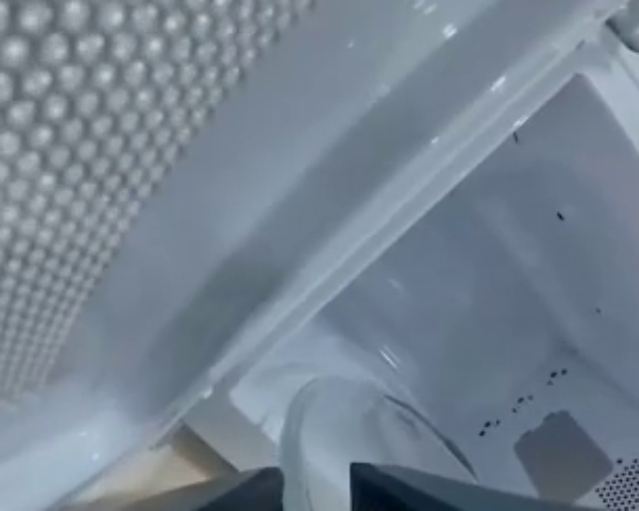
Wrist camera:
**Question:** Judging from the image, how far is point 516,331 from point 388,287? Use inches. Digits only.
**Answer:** 6.3

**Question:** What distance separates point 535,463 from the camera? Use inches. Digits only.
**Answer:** 9.3

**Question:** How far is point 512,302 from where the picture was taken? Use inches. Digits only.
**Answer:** 12.7

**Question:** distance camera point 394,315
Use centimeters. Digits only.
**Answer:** 34.7

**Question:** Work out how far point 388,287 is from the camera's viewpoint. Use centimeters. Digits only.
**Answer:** 34.6

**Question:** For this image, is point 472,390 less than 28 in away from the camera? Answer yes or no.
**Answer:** Yes.

